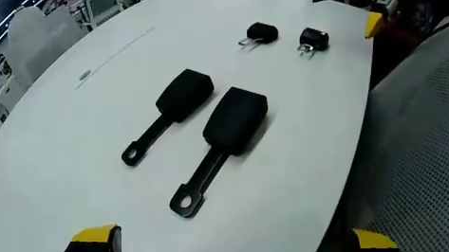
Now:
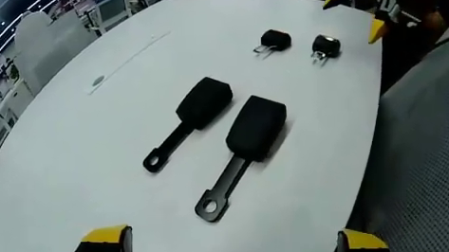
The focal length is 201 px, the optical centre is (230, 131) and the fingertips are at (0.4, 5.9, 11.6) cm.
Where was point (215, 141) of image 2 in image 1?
[193, 134]
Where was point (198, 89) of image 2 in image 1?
[179, 81]
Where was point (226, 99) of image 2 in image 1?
[207, 91]
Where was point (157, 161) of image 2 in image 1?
[135, 154]
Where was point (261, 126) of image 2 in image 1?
[240, 118]
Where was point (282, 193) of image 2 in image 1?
[261, 189]
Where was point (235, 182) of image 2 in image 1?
[212, 176]
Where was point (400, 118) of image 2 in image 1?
[390, 117]
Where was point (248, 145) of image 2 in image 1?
[226, 138]
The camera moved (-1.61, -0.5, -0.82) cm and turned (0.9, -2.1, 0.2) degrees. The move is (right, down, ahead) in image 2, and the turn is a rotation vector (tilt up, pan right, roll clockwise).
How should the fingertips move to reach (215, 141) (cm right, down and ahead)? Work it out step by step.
Match in image 1: (193, 134)
Lens distortion: small
With the camera's turn undone = (193, 134) rotated by (-0.9, 2.1, -0.2) degrees = (201, 137)
Disparity in x = 201 - 215 = -14 px
Pixels from centre = 201 - 230 = -29 px
Depth = (focal length * move right - pixels from centre * move ahead) / disparity = (201 * (-1.61) - (-29) * (-0.82)) / (-14) = (-323.61 - 23.78) / (-14) = -347.39 / (-14) = 24.8 cm
Right of the camera = (x - centre x) * depth / focal length = (215 - 230) * 24.8 / 201 = -1.9 cm
Down from the camera = (y - centre y) * depth / focal length = (141 - 131) * 24.8 / 201 = 1.2 cm
From the fingertips = (right, down, depth) - fingertips = (-1.9, 1.2, 24.8) - (0.4, 5.9, 11.6) = (-2.3, -4.7, 13.2) cm
Between the fingers? no
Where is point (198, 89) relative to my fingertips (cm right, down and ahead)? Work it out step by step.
Match in image 1: (179, 81)
Lens distortion: too large to triangulate
Depth by eye ≈ 26.4 cm
Right of the camera ≈ -4.3 cm
Down from the camera ≈ -5.7 cm
From the fingertips = (right, down, depth) - fingertips = (-4.3, -5.7, 26.4) - (0.4, 5.9, 11.6) = (-4.7, -11.6, 14.8) cm
Between the fingers? no
